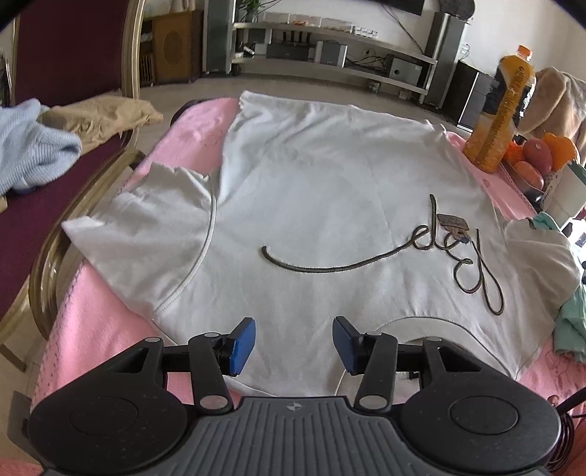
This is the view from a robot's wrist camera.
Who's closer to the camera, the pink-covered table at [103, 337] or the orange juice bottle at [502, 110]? The pink-covered table.
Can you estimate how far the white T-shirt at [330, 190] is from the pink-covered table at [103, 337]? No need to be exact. 26 cm.
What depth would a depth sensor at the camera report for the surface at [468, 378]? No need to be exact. 6 cm.
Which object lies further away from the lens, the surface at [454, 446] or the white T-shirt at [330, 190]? The white T-shirt at [330, 190].
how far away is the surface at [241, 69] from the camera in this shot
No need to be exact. 183 cm.
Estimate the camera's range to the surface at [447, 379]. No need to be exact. 6 cm.
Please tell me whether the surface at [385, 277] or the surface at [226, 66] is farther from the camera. The surface at [226, 66].
